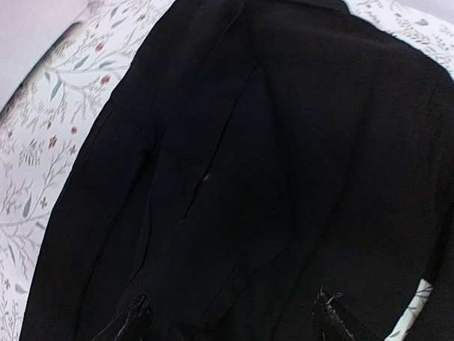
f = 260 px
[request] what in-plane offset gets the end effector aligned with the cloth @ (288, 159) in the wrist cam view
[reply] 1.9 in to the right, 0.4 in up
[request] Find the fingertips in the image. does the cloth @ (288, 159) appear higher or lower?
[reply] Higher
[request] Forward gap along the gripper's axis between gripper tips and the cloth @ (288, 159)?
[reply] Approximately 5.2 in
